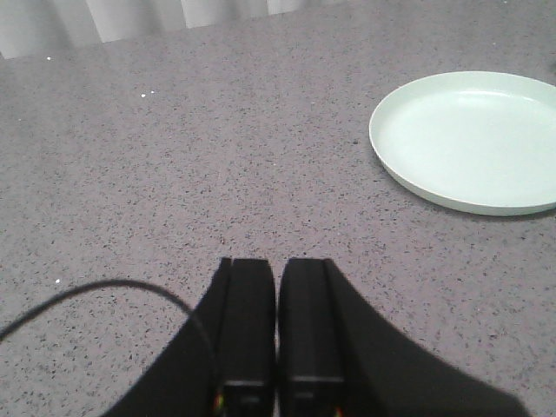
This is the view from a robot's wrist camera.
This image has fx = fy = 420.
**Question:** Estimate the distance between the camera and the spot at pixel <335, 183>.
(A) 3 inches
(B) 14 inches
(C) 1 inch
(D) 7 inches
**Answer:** (B)

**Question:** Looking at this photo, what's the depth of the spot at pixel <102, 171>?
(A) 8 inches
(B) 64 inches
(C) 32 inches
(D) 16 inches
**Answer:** (D)

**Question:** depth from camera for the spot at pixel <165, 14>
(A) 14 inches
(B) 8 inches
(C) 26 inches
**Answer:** (C)

